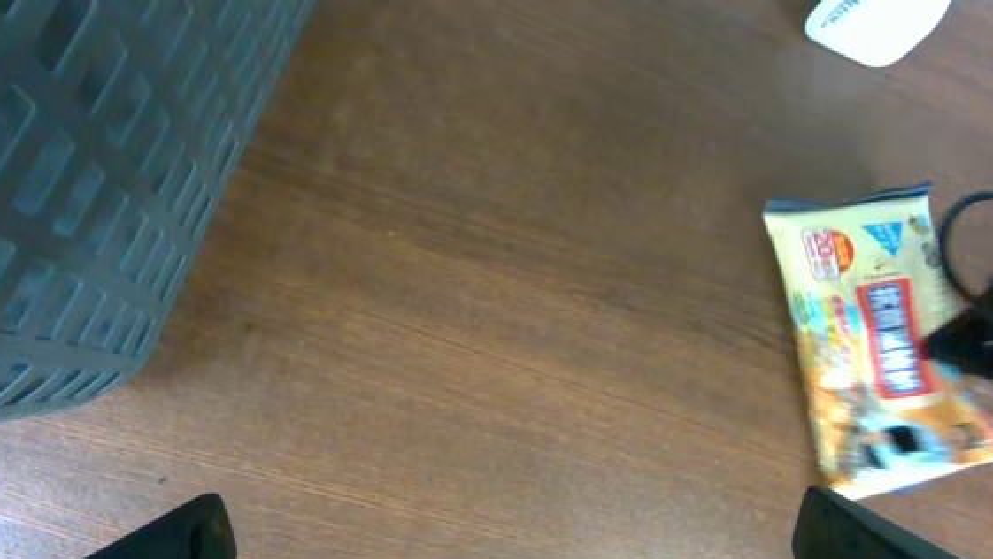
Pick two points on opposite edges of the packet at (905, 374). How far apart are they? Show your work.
Actual size: about 20.7 cm
Edges: (864, 197), (929, 478)
Size in the image = sqrt((929 - 864)^2 + (478 - 197)^2) = 288 px
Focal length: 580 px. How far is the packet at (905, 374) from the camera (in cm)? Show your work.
Depth = focal length * actual size / size in the image = 580 * 20.7 / 288 = 41.7 cm
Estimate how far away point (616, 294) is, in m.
0.406
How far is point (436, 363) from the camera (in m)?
0.370
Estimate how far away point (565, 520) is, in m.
0.368
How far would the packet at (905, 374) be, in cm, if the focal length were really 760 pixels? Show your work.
Depth = focal length * actual size / size in the image = 760 * 20.7 / 288 = 54.6 cm
